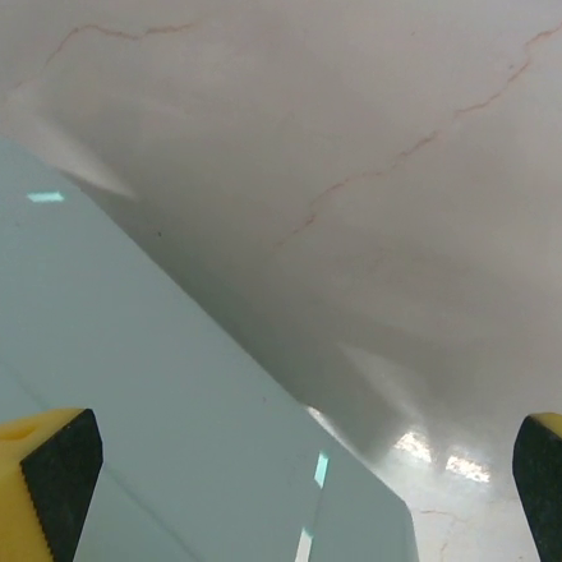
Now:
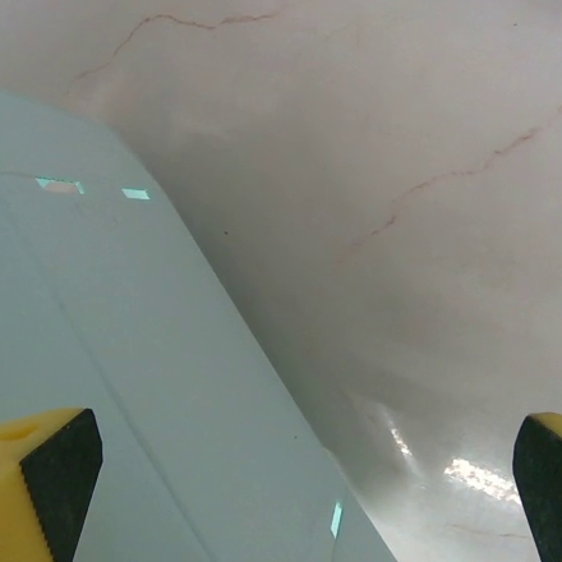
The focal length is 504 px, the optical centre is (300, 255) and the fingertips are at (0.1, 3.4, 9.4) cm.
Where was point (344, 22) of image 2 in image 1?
[257, 32]
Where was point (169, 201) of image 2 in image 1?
[91, 200]
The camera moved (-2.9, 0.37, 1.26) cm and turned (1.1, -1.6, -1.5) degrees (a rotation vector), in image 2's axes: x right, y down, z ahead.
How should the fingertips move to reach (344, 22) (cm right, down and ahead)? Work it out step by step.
Same point in image 1: (257, 32)
Lens distortion: small
Corrected for the turn = (257, 32) rotated by (-1.1, 1.6, 1.5) degrees = (277, 43)
Shift in x = 277 − 344 = -67 px
Pixels from centre = 277 − 300 = -23 px
Depth = (focal length × move right − pixels from centre × move ahead) ÷ shift = (504 × (-2.9) − (-23) × 1.26) ÷ (-67) = (-1461.6 − (-28.98)) ÷ (-67) = -1432.62 ÷ (-67) = 21.4 cm
Right of the camera = (x − centre x) × depth ÷ focal length = (344 − 300) × 21.4 ÷ 504 = 1.9 cm
Down from the camera = (y − centre y) × depth ÷ focal length = (22 − 255) × 21.4 ÷ 504 = -9.9 cm
From the fingertips = (right, down, depth) − fingertips = (1.9, -9.9, 21.4) − (0.1, 3.4, 9.4) = (1.8, -13.3, 12.0) cm
Would the fingertips close on that exact spot? no
